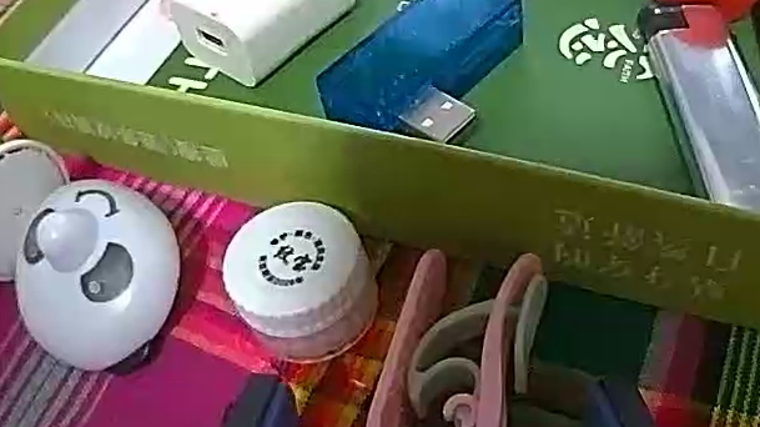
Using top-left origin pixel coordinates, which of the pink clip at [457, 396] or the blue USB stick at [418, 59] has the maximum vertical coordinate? The pink clip
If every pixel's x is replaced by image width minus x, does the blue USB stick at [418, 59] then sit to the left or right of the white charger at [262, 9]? Left
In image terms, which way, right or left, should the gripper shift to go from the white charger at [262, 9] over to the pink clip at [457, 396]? Right
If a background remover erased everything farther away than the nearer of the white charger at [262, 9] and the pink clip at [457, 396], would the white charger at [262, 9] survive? No
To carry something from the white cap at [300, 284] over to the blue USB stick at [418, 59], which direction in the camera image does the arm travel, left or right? Right
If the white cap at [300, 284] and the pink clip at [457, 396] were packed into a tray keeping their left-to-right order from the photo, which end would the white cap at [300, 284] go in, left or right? Left
